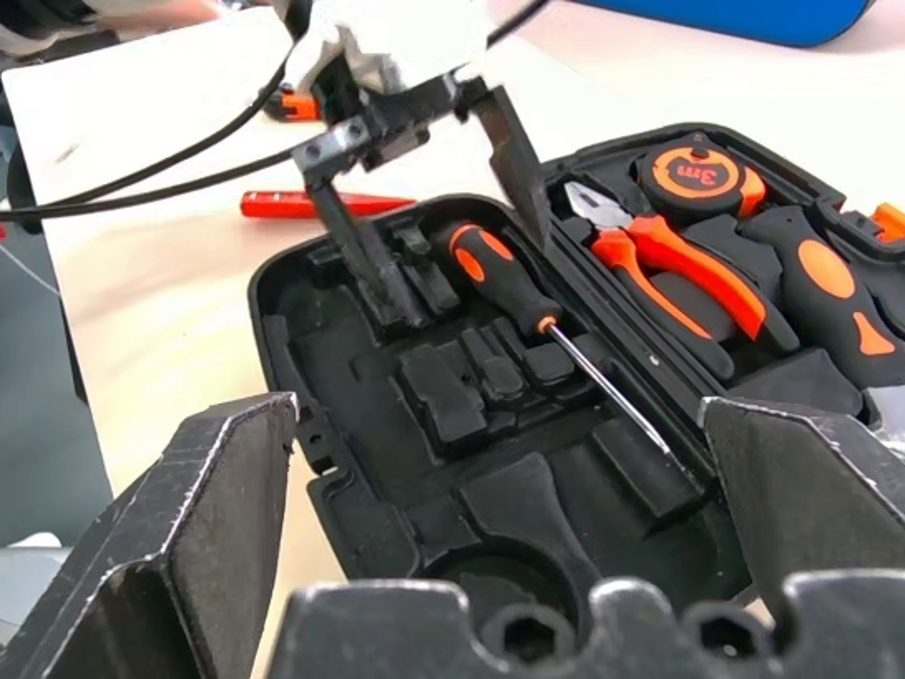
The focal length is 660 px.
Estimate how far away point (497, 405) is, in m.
0.262
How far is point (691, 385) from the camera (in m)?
0.253
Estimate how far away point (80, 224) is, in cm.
40.2
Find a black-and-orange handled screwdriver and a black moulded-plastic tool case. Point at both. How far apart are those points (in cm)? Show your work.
Black-and-orange handled screwdriver: at (827, 302), depth ≈ 27.9 cm
Black moulded-plastic tool case: at (470, 457), depth ≈ 25.9 cm
Offset across the image ≈ 16.5 cm
Depth offset = 27.9 - 25.9 = 2.0 cm
Straight-line distance = sqrt(offset across the image^2 + depth offset^2) = sqrt(16.5^2 + 2.0^2) = 16.6 cm
